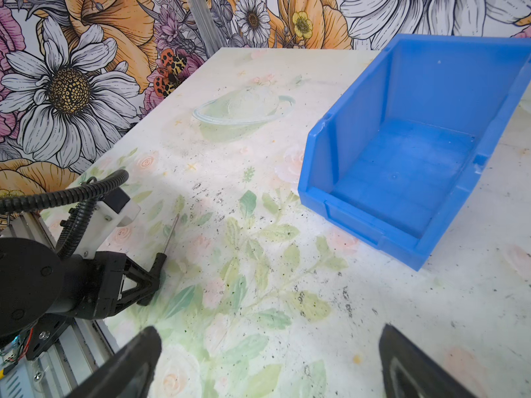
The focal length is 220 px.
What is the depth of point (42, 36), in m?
0.492
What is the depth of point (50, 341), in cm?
33.6
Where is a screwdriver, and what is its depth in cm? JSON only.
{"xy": [160, 257], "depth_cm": 35.0}
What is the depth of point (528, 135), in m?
0.295
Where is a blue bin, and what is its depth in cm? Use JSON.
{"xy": [401, 144], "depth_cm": 34.1}
